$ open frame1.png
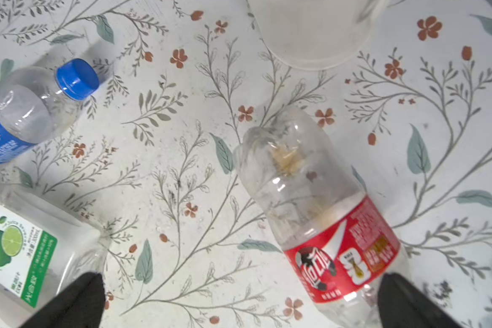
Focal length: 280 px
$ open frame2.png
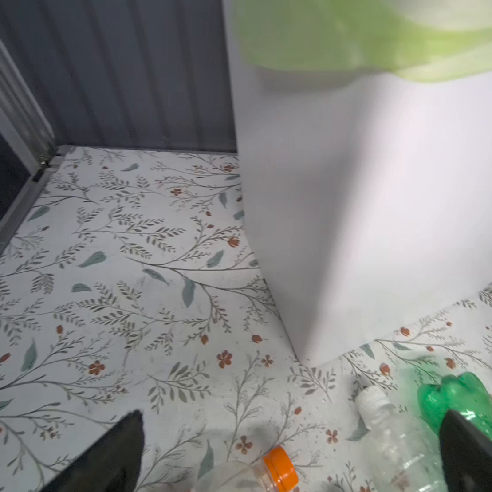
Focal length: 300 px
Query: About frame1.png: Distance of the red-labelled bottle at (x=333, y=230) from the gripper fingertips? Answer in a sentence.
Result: The red-labelled bottle at (x=333, y=230) is located 2.8 in from the end effector's fingertips.
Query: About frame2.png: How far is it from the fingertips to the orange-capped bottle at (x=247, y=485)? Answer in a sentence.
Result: The orange-capped bottle at (x=247, y=485) is located 6.6 in from the end effector's fingertips.
